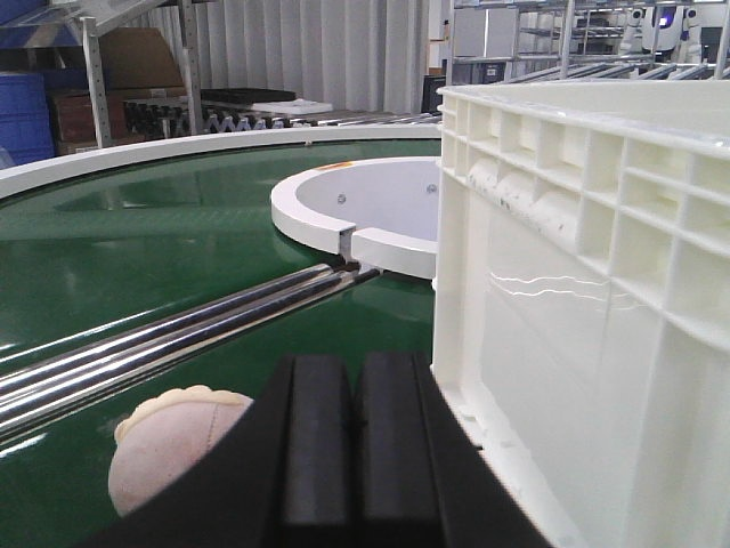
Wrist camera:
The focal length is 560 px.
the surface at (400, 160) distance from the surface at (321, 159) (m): 0.298
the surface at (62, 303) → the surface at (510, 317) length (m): 0.488
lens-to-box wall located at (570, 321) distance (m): 0.247
